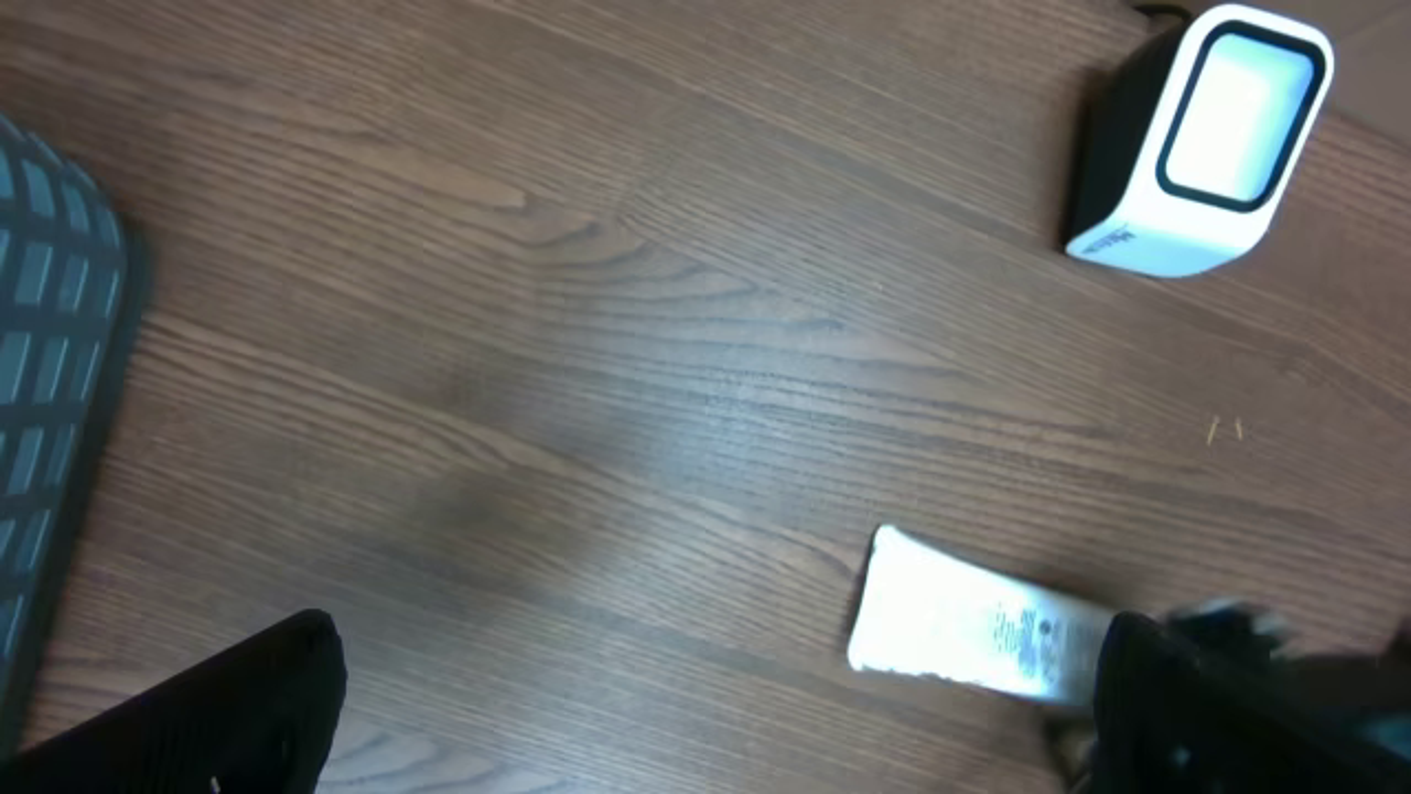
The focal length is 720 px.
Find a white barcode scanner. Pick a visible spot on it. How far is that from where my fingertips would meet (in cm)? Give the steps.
Where the fingertips would meet: pixel (700, 653), depth ≈ 9.5 cm
White barcode scanner: pixel (1207, 106), depth ≈ 36.0 cm
Forward = object depth - fingertip depth = 36.0 - 9.5 = 26.5 cm
Right of the fingertips ≈ 25.4 cm
Down from the fingertips ≈ -18.2 cm
Straight-line distance = √(forward² + right² + down²) = √(26.5² + 25.4² + (-18.2)²) = 41.0 cm
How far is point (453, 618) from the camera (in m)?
0.367
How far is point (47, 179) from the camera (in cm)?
26.4
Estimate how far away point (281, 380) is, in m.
0.356
